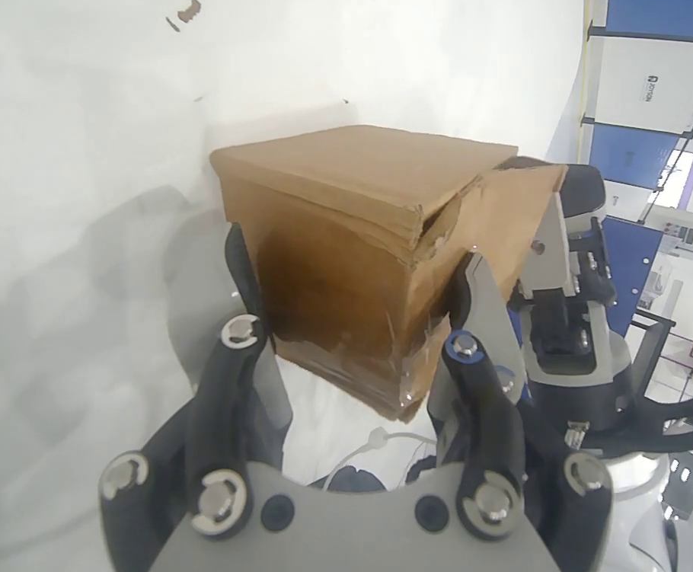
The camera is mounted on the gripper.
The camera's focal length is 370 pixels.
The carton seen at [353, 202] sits 9 centimetres from the camera.
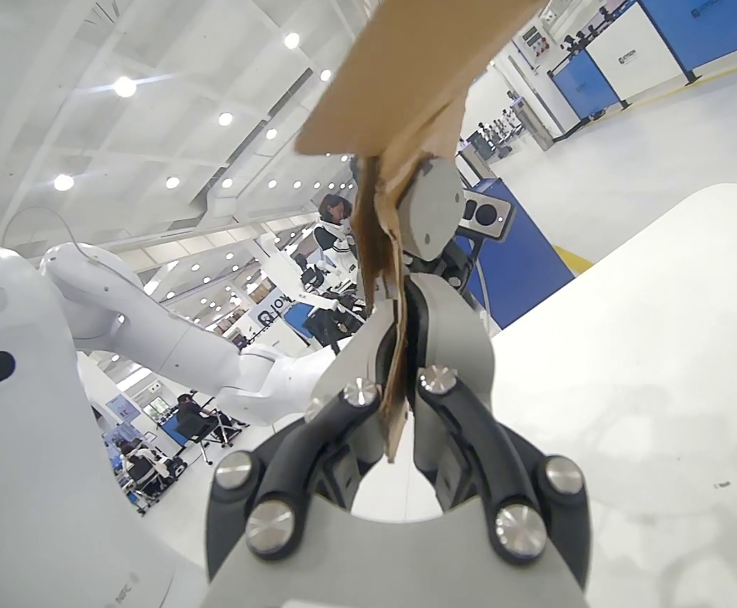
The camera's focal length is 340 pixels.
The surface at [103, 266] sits 48 centimetres from the camera.
